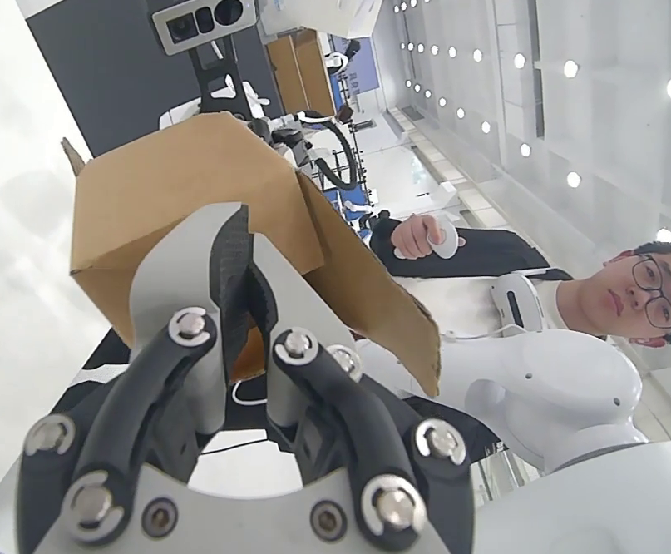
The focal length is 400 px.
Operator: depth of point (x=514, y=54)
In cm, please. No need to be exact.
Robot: 593 centimeters
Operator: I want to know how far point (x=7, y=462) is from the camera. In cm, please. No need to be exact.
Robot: 34 centimeters
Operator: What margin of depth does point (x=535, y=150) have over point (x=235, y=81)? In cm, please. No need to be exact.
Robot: 586 centimeters
